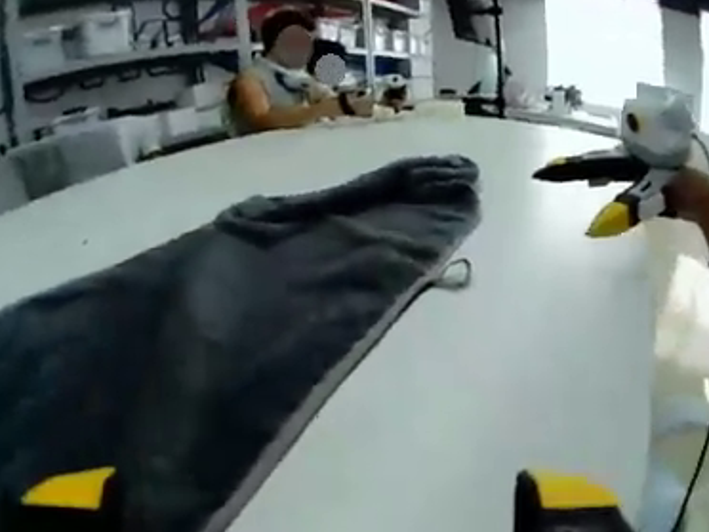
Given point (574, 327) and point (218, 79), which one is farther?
point (218, 79)

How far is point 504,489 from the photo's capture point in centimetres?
14.7

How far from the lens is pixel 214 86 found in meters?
2.392

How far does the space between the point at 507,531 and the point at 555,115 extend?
3634 mm

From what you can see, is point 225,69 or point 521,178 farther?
point 225,69

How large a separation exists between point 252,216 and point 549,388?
0.313 metres

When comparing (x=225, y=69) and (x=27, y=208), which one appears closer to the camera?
(x=27, y=208)

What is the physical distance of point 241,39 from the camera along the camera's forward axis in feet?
7.544

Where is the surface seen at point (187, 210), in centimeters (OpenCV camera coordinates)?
(-23.2, -8.0, 52.3)

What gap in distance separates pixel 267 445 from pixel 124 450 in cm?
7.1

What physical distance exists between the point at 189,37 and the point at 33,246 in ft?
9.530

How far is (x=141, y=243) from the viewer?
42.0 centimetres

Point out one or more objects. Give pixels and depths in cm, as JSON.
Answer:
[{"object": "white tabletop", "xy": [462, 409], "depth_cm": 19.4}]

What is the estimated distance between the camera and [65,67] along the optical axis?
4.780ft

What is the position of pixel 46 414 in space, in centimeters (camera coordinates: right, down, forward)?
(-17.7, 8.3, 16.8)

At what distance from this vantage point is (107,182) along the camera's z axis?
0.815m

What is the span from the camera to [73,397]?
0.600 feet

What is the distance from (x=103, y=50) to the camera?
1.562 meters
